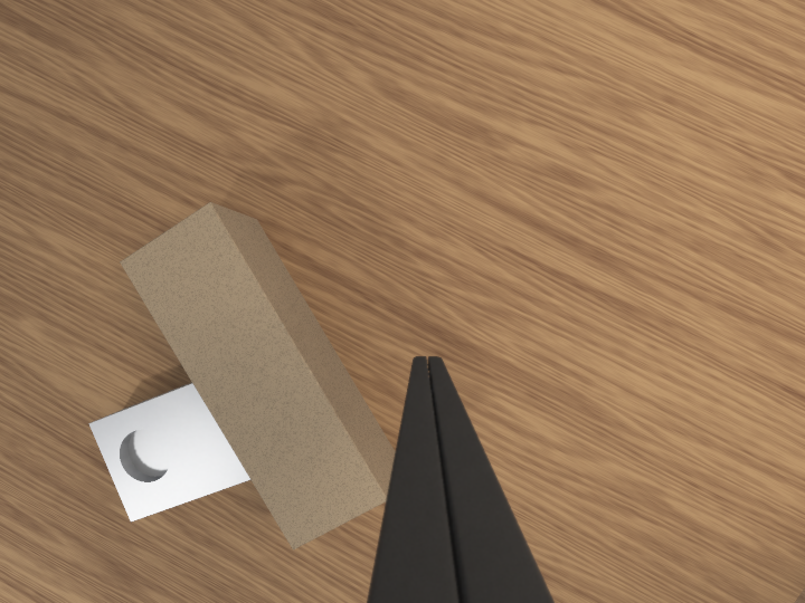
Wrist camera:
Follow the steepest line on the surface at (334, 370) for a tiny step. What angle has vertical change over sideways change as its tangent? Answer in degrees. 90 deg
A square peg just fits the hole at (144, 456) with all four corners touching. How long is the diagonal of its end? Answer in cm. 4.4 cm
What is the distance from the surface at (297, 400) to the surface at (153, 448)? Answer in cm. 15.6 cm
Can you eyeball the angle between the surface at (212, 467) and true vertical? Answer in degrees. 90 deg
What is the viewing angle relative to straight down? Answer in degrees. 5 deg
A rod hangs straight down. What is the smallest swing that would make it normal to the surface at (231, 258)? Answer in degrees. 0 deg
